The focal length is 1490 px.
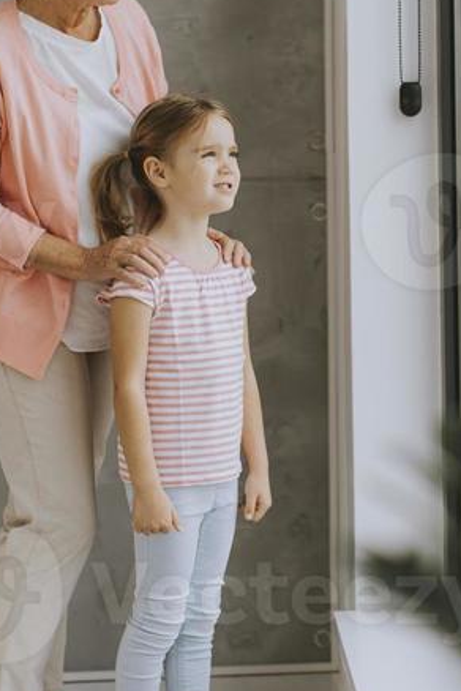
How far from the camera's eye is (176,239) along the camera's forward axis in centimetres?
239

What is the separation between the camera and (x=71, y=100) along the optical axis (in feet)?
8.08

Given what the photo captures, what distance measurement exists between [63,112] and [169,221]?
0.87 ft

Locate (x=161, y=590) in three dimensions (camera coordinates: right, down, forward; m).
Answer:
(-0.11, 0.39, 2.39)

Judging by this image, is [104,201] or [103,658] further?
[103,658]

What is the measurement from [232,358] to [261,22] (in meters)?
0.79

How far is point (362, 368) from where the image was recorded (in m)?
2.44

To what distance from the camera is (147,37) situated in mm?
2571

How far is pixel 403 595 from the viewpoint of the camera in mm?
365

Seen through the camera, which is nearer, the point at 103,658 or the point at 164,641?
the point at 164,641

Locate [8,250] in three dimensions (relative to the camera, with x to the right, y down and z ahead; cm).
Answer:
(-35, -15, 239)

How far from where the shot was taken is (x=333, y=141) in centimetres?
272

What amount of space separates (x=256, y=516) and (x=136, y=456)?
0.93 ft

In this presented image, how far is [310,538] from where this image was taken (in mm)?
2964

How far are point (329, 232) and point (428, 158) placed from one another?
47cm

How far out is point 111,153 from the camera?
2467 millimetres

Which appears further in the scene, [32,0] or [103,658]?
[103,658]

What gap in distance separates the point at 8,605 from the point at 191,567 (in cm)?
33

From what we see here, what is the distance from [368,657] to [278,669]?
84 cm

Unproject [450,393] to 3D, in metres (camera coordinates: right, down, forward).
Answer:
(0.36, 0.08, 2.40)

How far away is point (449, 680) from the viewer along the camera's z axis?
2.01m
